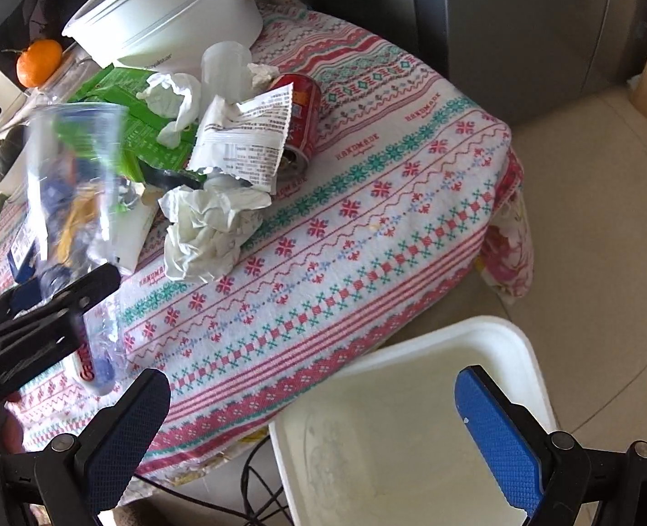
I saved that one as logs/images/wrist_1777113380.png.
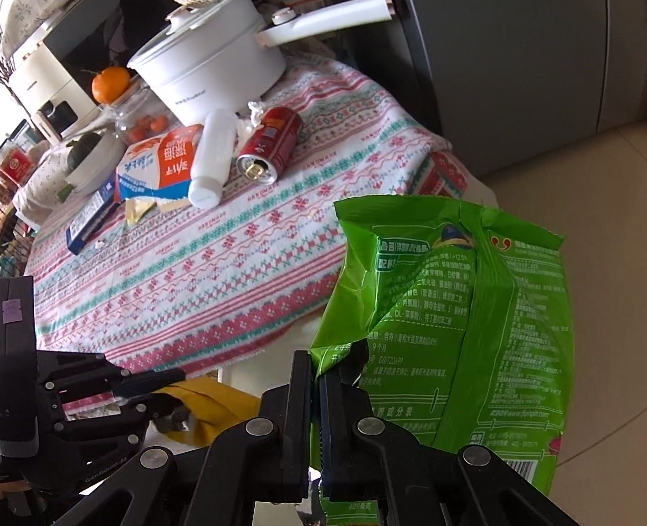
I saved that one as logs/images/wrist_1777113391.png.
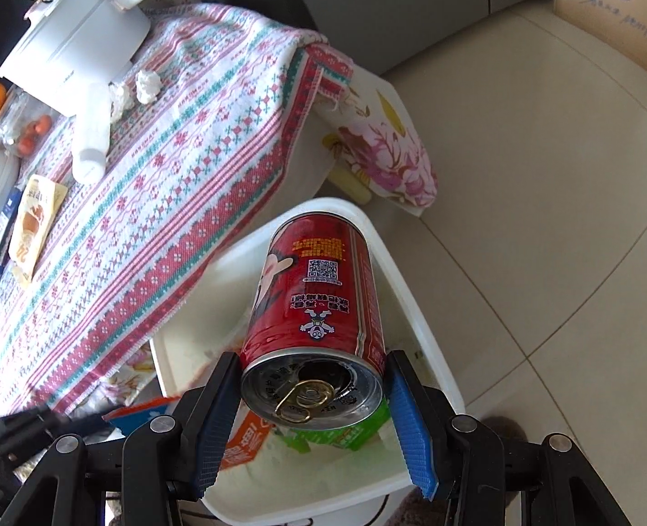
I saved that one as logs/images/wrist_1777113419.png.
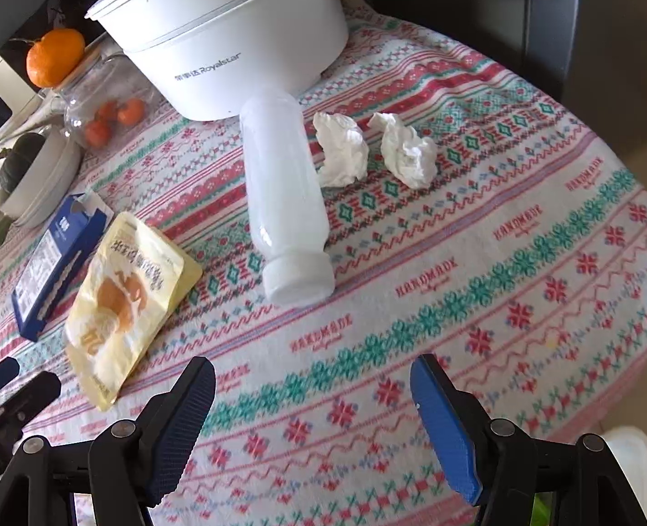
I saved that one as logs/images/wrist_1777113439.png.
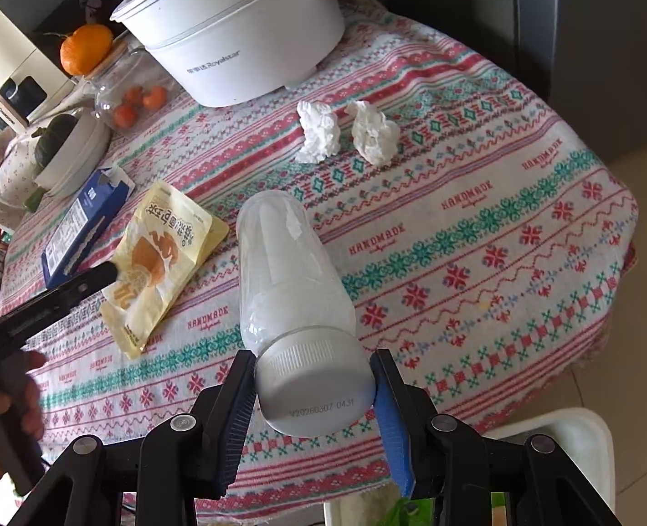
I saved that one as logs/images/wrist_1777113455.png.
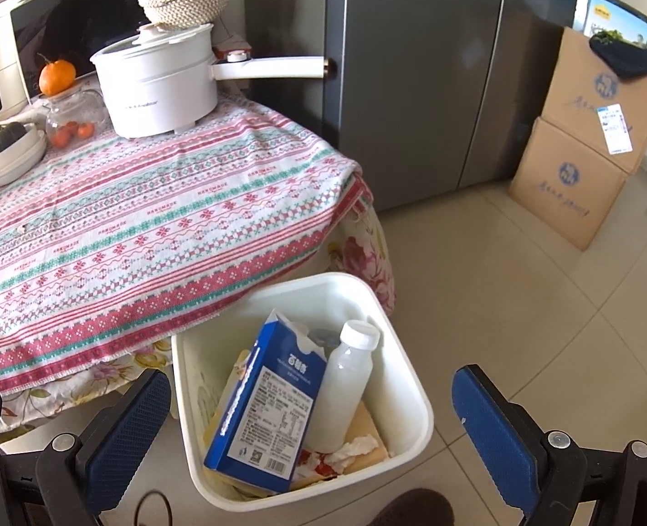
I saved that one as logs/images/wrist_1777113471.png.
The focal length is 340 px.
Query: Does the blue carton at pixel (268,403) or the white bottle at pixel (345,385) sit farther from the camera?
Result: The white bottle.
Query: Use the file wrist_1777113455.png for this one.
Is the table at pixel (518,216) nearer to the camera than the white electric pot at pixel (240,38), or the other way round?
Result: The table.
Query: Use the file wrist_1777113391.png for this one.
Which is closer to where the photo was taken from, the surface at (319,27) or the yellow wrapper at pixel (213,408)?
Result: The yellow wrapper at pixel (213,408).
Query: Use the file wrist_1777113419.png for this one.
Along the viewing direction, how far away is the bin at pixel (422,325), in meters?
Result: 0.219 metres.
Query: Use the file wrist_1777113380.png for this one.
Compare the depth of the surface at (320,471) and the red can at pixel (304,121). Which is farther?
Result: The surface at (320,471).
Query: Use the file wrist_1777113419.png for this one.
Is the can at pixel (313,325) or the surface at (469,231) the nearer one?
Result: The can at pixel (313,325).
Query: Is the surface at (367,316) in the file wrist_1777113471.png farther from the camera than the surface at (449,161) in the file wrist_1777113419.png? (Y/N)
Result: N.
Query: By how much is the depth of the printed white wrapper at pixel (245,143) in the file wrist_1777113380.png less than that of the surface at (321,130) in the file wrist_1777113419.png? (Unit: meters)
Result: 0.148 metres.
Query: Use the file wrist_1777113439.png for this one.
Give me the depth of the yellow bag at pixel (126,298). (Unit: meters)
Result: 0.245 metres.
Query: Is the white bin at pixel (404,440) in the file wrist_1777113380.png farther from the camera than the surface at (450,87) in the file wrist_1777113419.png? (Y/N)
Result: N.
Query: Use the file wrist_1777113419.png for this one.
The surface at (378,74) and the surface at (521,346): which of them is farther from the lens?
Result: The surface at (378,74).
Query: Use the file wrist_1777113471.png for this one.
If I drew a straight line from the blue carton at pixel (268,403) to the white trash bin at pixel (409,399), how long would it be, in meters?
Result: 0.139 metres.
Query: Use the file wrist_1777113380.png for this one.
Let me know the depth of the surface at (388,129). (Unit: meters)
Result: 0.275 metres.
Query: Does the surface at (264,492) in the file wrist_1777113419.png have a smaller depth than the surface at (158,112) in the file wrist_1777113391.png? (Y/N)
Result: Y.
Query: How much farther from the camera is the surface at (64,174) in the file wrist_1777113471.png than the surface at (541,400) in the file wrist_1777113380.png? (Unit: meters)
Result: 0.254 metres.
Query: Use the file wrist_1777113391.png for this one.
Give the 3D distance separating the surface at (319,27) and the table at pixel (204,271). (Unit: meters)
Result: 0.368 metres.
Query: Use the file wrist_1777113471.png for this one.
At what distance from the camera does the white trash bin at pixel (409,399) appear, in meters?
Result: 0.315 metres.
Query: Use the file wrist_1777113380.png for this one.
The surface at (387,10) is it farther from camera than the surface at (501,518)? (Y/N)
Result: Y.
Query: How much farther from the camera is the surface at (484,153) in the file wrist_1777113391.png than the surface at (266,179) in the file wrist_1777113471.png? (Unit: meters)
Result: 0.118 metres.
